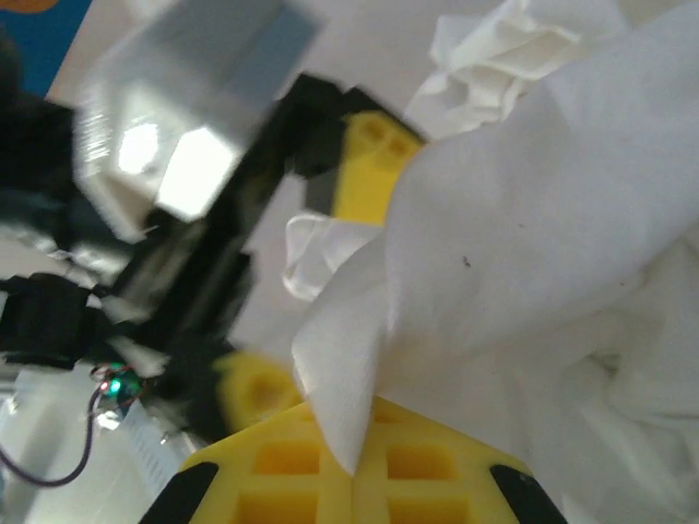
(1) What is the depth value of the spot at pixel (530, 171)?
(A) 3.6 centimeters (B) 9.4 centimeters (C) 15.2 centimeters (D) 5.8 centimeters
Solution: (B) 9.4 centimeters
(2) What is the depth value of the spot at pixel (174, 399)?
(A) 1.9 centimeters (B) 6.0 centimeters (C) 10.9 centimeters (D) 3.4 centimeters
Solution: (C) 10.9 centimeters
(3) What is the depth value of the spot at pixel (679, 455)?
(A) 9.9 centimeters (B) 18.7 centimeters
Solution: (B) 18.7 centimeters
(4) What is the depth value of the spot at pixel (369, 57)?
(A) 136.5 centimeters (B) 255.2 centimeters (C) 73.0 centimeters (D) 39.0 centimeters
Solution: (D) 39.0 centimeters
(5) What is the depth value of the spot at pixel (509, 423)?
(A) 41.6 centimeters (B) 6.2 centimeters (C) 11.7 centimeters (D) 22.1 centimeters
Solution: (D) 22.1 centimeters
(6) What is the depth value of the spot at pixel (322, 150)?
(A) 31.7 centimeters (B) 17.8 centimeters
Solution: (B) 17.8 centimeters
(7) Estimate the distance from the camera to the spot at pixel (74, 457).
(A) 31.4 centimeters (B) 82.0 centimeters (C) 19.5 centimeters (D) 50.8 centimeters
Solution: (D) 50.8 centimeters
